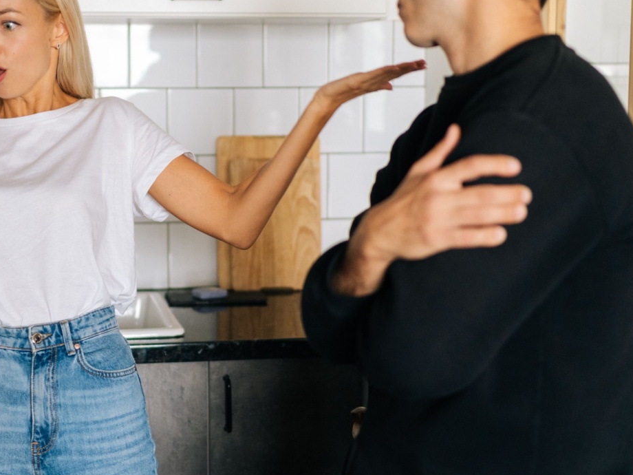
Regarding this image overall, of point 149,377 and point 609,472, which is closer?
point 609,472

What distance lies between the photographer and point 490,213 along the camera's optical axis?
938mm

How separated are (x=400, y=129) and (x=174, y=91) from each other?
2.04ft

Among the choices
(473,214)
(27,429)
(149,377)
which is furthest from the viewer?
(149,377)

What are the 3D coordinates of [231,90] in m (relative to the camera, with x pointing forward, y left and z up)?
(2.73, 0.22, 0.38)

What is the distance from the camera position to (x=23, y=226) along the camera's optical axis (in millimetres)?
1675

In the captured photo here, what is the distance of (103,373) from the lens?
169 centimetres

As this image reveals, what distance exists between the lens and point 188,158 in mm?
1836

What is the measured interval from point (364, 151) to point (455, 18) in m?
1.76

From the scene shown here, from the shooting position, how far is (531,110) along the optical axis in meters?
1.00

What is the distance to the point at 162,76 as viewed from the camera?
2684 millimetres

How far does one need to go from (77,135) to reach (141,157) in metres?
0.11

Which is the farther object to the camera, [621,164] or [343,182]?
[343,182]

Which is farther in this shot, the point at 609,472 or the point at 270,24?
the point at 270,24

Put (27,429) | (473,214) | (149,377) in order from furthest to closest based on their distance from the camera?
(149,377) → (27,429) → (473,214)

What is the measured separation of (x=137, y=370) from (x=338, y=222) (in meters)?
0.93

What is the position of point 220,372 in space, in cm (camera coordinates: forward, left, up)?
(221, 20, -28)

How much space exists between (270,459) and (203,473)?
147 mm

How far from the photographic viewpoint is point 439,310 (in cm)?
97

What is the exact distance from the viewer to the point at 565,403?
1.06m

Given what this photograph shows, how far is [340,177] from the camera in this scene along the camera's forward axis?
285 cm

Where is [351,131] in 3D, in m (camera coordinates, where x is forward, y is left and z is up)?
(2.85, -0.09, 0.28)

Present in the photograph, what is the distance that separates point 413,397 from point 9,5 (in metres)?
1.07
